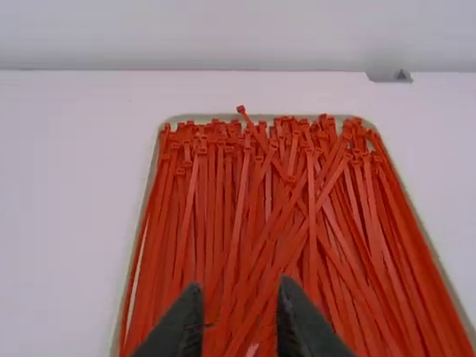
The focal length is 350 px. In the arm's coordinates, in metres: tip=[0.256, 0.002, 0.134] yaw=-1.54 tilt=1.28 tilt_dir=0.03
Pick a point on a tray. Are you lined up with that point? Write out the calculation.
Tray: pixel (163, 127)
Going straight down, the gripper lands: below the picture
Gap right in the picture ≈ -0.091 m
Gap up in the picture ≈ 0.292 m
Picture right, in the arm's axes = (cos(yaw), sin(yaw)) = (cos(-1.54), sin(-1.54)) = (0.031, -1.000)
Picture up, in the arm's axes = (-sin(yaw), cos(yaw)) = (1.000, 0.031)
Move = gap right × picture right + gap up × picture up = -0.091 × (0.031, -1.000) + 0.292 × (1.000, 0.031) = (0.289, 0.100) m
Target = tip + move = (0.256, 0.002) + (0.289, 0.100) = (0.545, 0.102) m
Distance to move = √(0.289² + 0.100²) = 0.306 m
Lined up (within 0.02 m)? 0.306 ≥ 0.02, so no
